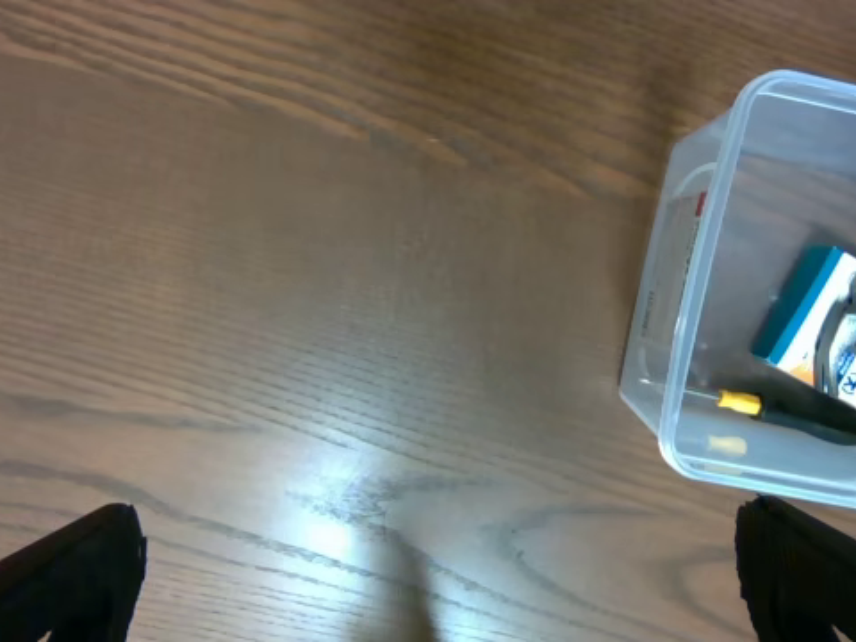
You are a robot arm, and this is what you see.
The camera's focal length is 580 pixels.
Question: Current distance from fingertips to the screwdriver located at (x=824, y=418)? [mm] Reply in plain English.
Answer: Distance from the fingertips to the screwdriver located at (x=824, y=418): 352 millimetres.

